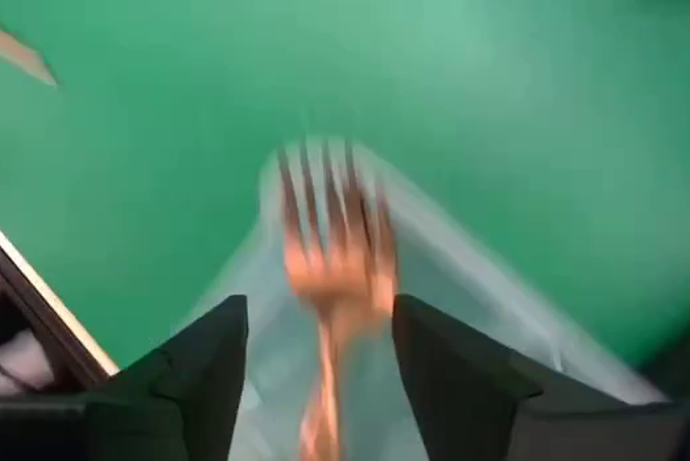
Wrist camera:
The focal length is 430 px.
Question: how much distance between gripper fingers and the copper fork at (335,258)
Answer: 5.2 centimeters, roughly.

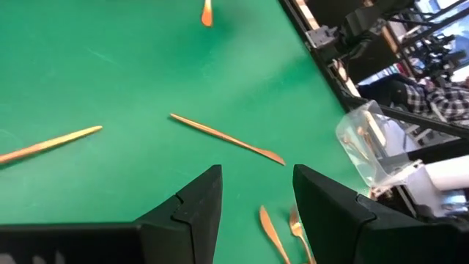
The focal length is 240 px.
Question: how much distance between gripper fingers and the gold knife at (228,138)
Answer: 25.1 centimeters, roughly.

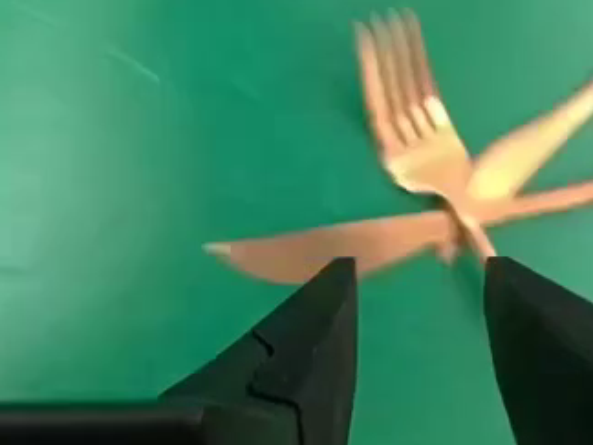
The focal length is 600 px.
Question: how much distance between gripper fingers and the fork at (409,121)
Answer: 8.1 centimeters, roughly.

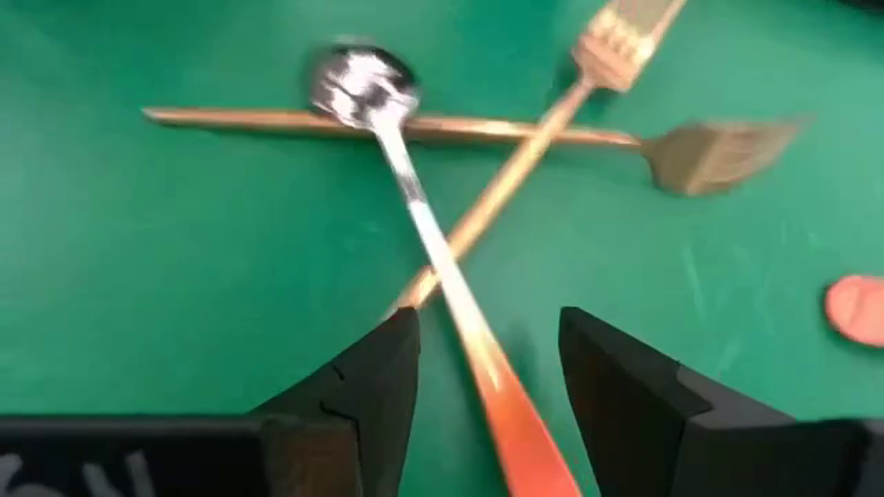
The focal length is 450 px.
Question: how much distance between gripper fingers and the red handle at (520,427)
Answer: 2.4 centimeters, roughly.

